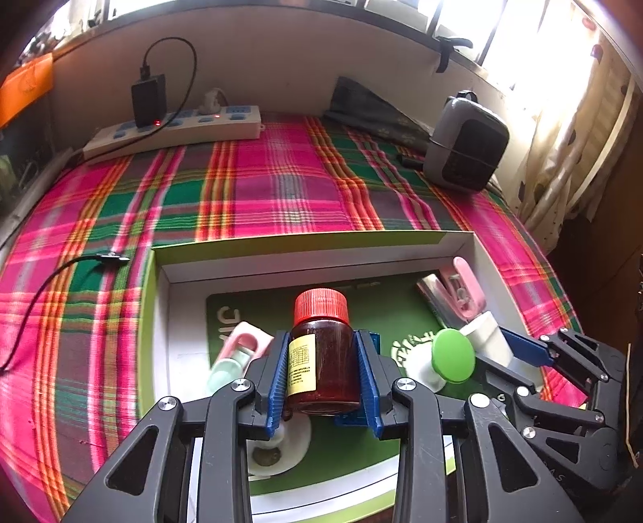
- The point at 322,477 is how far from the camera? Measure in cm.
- 9.5 cm
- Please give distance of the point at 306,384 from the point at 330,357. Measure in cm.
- 1.5 cm
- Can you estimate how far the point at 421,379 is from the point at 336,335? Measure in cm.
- 7.0 cm
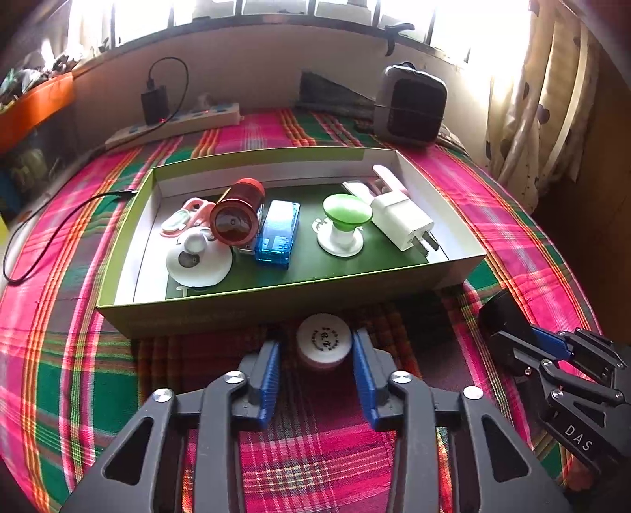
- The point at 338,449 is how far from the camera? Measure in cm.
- 9.3 cm
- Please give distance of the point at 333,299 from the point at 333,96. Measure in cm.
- 45.0 cm
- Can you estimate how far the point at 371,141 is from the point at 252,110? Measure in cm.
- 25.6 cm
